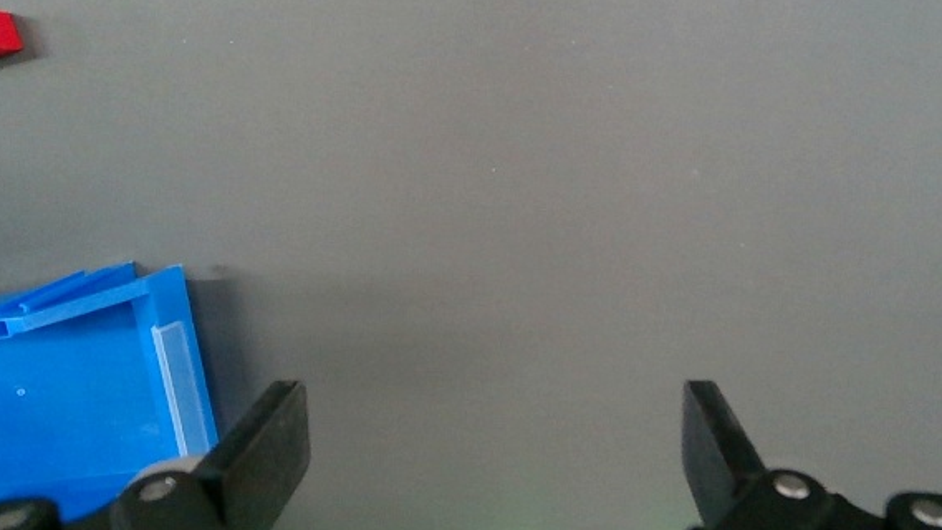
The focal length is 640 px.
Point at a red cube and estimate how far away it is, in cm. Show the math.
Position in the image: (2, 33)
Edges: (7, 12), (7, 55)
Size in pixels = 55 - 12 = 43 px
True size ≈ 4.0 cm
Depth = focal length × true size / size in pixels = 640 × 4.0 / 43 = 59.5 cm
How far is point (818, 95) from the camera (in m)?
0.591
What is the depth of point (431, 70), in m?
0.593
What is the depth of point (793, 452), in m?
0.644
